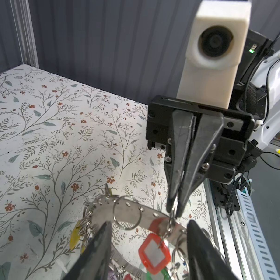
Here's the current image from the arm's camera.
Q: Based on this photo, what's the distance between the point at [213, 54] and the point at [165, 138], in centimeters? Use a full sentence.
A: The direct distance between the point at [213, 54] and the point at [165, 138] works out to 9.7 cm.
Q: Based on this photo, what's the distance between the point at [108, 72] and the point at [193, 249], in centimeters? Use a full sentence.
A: The direct distance between the point at [108, 72] and the point at [193, 249] works out to 67.7 cm.
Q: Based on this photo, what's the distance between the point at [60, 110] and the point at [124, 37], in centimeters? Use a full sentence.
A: The direct distance between the point at [60, 110] and the point at [124, 37] works out to 32.9 cm.
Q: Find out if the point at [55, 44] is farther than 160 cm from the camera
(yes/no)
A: no
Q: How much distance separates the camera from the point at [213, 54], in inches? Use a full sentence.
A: Seen from the camera, the point at [213, 54] lies at a depth of 4.2 in.
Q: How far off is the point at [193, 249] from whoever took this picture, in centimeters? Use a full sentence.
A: Relative to the camera, the point at [193, 249] sits at a depth of 7.8 cm.
